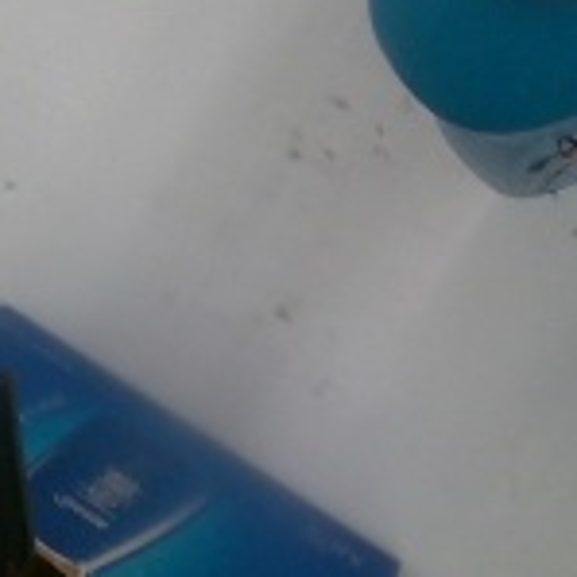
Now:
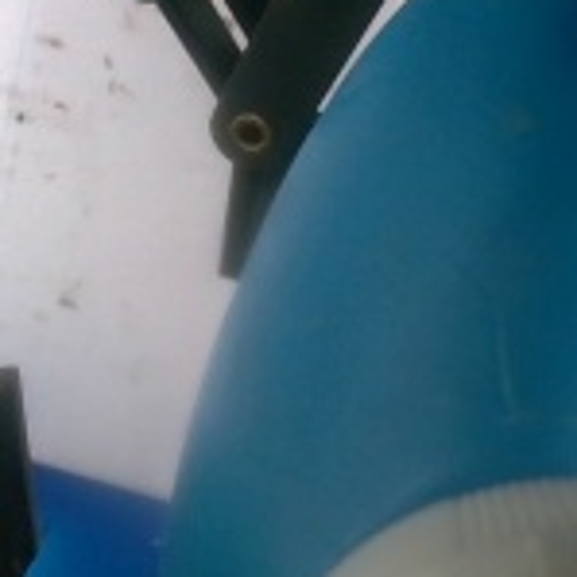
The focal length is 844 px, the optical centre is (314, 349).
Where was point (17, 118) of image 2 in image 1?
[291, 153]
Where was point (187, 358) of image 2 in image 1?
[367, 388]
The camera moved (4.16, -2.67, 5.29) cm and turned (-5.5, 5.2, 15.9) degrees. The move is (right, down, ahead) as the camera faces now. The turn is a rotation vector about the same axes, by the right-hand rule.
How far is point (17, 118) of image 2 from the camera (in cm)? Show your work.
Match in image 1: (291, 153)
Lens distortion: small
With the camera's turn undone = (291, 153) rotated by (5.5, -5.2, -15.9) degrees = (147, 89)
Parallax in x = 147 - 17 = 130 px
Pixels from centre = 147 - 314 = -167 px
Depth = (focal length × move right - pixels from centre × move ahead) / parallax = (844 × 4.16 - (-167) × 5.29) / 130 = (3511.04 - (-883.43)) / 130 = 4394.47 / 130 = 33.8 cm
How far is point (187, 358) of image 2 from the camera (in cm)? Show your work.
Match in image 1: (367, 388)
Lens distortion: small
With the camera's turn undone = (367, 388) rotated by (5.5, -5.2, -15.9) degrees = (289, 302)
Parallax in x = 289 - 187 = 102 px
Pixels from centre = 289 - 314 = -25 px
Depth = (focal length × move right - pixels from centre × move ahead) / parallax = (844 × 4.16 - (-25) × 5.29) / 102 = (3511.04 - (-132.25)) / 102 = 3643.29 / 102 = 35.7 cm
